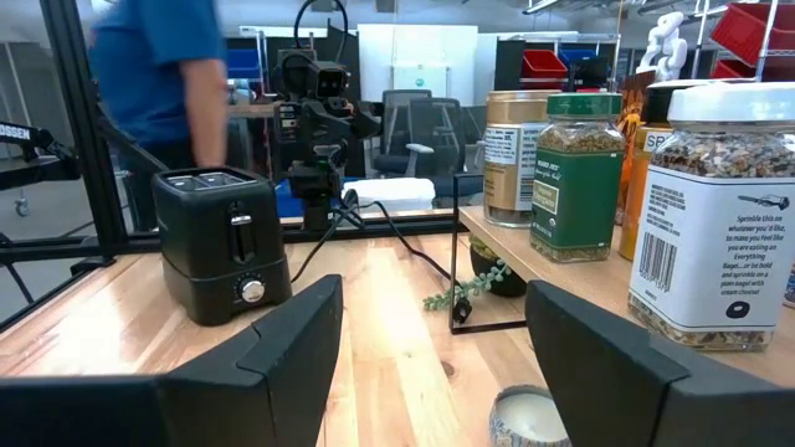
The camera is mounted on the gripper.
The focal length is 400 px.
| end effector tip to the jar at pixel (580, 140) distance | 180 millimetres |
| the white lid at pixel (760, 101) alignment move from the gripper's centerline | 115 millimetres right, 48 millimetres up |
| the white lid at pixel (760, 101) camera range | 139 millimetres |
